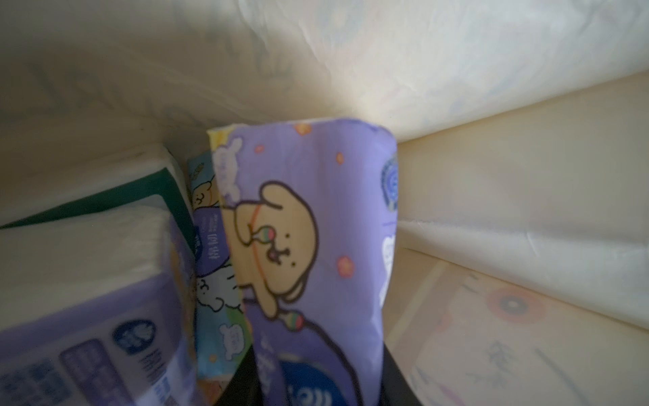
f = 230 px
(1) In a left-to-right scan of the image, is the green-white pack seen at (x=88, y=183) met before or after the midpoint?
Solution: before
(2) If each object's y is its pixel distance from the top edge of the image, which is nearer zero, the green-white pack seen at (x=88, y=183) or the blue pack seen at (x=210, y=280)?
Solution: the green-white pack
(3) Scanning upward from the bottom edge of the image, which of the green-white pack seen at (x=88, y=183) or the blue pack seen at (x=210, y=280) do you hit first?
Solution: the blue pack
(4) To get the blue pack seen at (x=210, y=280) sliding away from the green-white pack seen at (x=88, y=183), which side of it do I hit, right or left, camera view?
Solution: left
